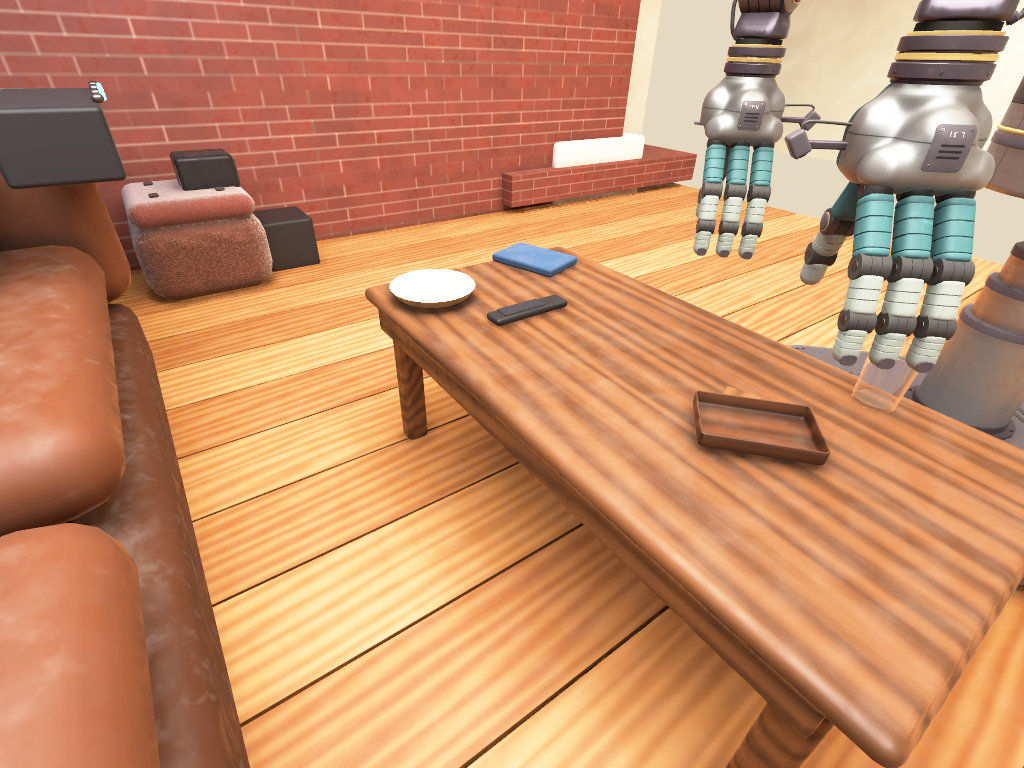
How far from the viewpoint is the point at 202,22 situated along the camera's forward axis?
2153 mm

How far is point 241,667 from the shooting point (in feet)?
2.959

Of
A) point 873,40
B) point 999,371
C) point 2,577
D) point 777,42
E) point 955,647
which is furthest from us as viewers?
point 873,40

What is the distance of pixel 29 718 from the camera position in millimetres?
369

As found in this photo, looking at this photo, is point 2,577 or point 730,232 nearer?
point 2,577

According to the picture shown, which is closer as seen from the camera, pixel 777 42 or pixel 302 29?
pixel 777 42

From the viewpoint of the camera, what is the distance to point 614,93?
357.2 cm

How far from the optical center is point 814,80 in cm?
571.7

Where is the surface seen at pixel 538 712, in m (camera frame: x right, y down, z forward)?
(0.045, 0.559, 0.855)

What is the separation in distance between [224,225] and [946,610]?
2.467 metres

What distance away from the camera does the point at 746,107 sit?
2.526ft

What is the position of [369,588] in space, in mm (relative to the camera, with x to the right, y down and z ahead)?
(-295, 423, 1040)

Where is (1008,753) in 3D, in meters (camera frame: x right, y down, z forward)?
(0.814, 0.606, 0.824)

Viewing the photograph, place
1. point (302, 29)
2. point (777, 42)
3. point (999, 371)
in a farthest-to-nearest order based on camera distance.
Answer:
1. point (302, 29)
2. point (999, 371)
3. point (777, 42)

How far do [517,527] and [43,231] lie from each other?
4.368ft

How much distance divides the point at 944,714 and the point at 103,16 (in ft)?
10.815

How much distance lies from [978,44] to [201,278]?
2412 millimetres

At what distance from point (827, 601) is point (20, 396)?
3.448ft

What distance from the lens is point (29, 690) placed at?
0.384m

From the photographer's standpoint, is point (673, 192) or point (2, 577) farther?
point (673, 192)

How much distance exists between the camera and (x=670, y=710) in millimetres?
863

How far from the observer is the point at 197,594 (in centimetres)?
74.4

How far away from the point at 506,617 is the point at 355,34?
9.091ft
